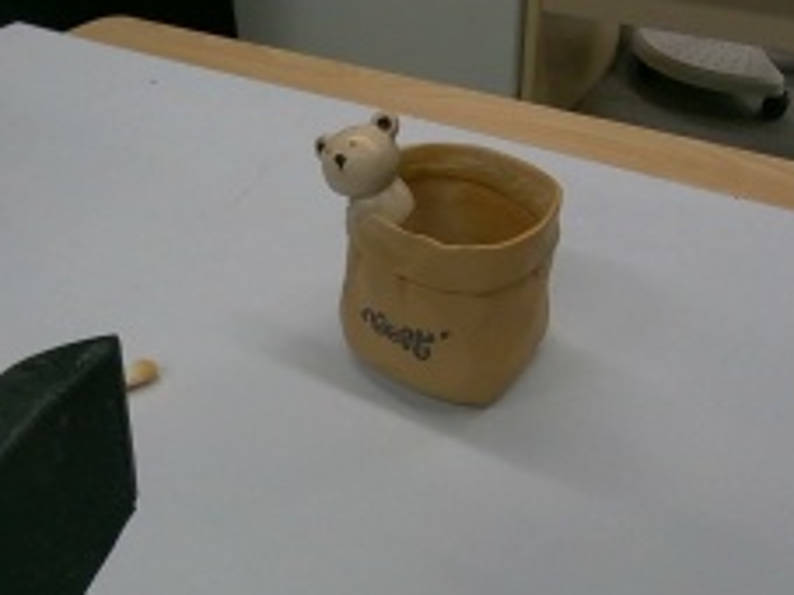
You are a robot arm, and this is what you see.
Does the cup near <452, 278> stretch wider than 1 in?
yes
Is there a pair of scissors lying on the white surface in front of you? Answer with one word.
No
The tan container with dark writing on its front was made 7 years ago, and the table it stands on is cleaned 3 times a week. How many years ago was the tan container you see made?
The tan container was made 7 years ago.
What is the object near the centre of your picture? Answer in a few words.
A tan sack-shaped pot
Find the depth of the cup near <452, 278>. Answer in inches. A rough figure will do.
about 10 in
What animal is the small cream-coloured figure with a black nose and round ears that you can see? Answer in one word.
Bear
